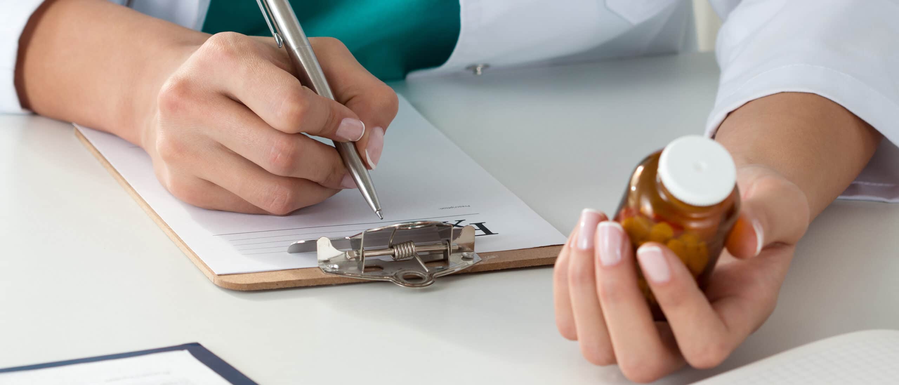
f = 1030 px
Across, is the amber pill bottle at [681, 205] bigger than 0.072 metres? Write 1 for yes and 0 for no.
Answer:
0
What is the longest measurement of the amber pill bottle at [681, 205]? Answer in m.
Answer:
about 0.088 metres
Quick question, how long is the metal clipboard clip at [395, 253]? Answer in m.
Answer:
about 0.116 metres
